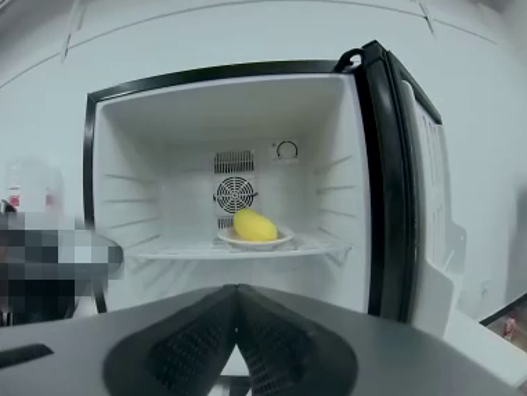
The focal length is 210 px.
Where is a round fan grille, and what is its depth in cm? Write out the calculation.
Pixel: (237, 194)
Endpoints: (217, 204), (251, 185)
Size in pixels = sqrt((251 - 217)**2 + (204 - 185)**2) = 39 px
Real size ~ 8.3 cm
Depth = focal length * real size / size in pixels = 210 * 8.3 / 39 = 44.7 cm
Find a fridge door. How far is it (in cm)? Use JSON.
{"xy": [401, 187], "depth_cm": 19.1}
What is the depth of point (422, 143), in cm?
19.6
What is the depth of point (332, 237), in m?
0.336
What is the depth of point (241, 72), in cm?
25.3
